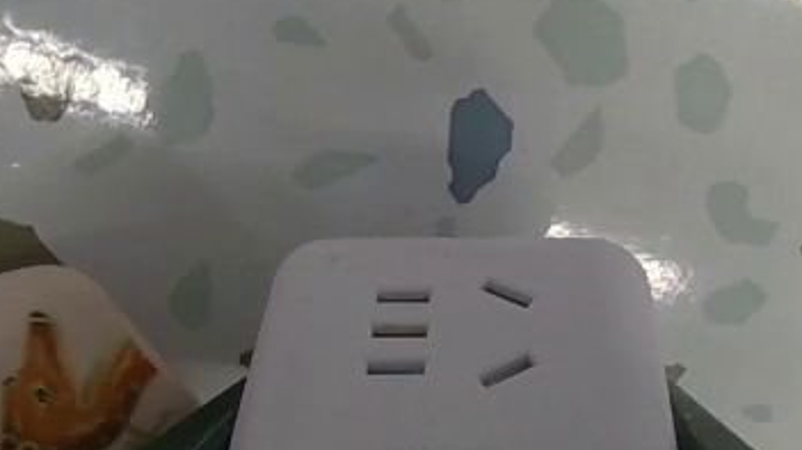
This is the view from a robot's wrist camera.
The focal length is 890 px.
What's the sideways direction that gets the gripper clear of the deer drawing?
right
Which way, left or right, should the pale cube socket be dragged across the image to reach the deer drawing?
left
